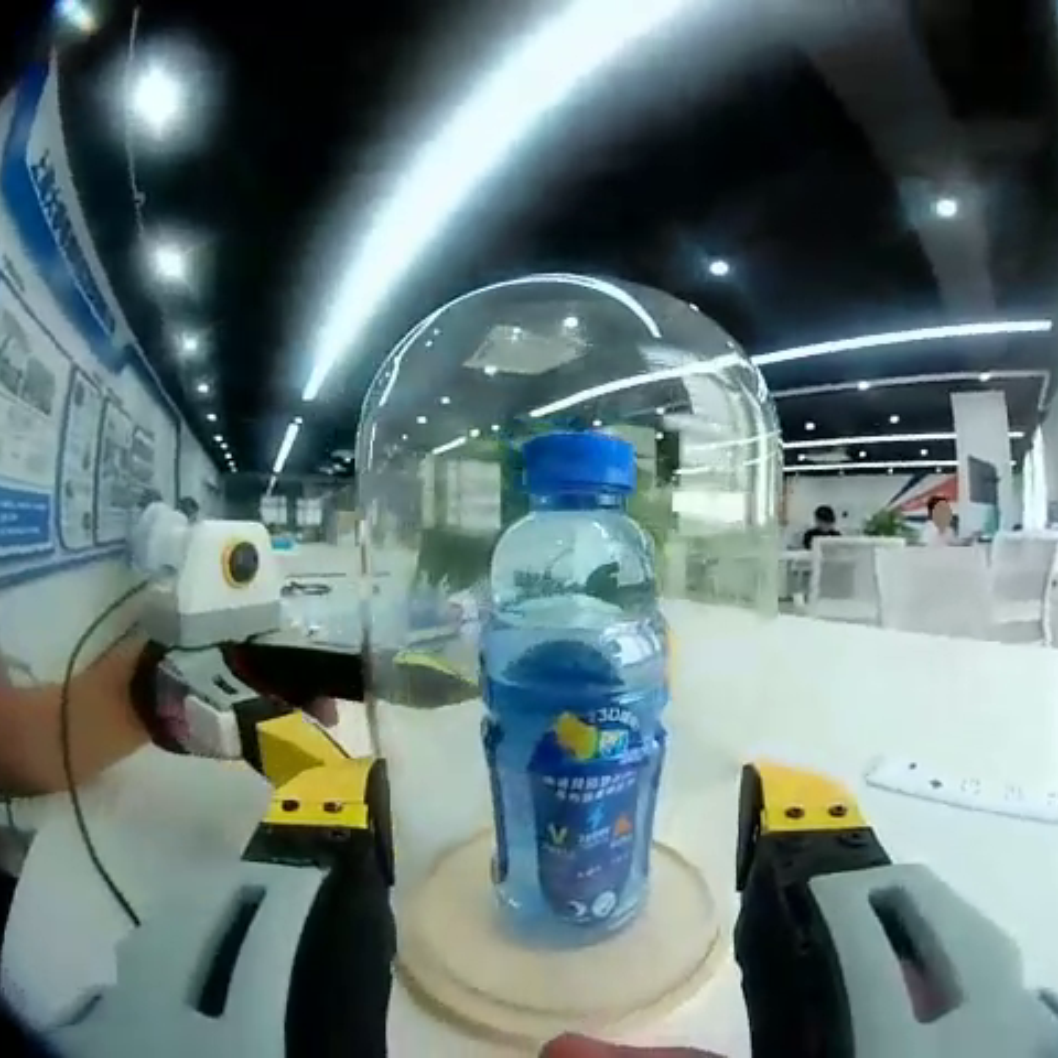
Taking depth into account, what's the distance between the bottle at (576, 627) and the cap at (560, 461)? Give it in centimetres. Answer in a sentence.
distance from the bottle at (576, 627) to the cap at (560, 461) is roughly 5.3 cm
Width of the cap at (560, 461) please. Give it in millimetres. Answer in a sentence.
The physical width of the cap at (560, 461) comes out to 18 mm.
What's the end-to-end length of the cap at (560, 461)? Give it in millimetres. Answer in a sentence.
The longest side of the cap at (560, 461) is approximately 36 mm.
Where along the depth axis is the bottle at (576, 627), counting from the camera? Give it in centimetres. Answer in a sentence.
In camera coordinates, the bottle at (576, 627) has a depth of 14.1 cm.
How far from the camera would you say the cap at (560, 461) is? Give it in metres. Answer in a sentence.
Looking through the camera, the cap at (560, 461) is about 0.150 m away.
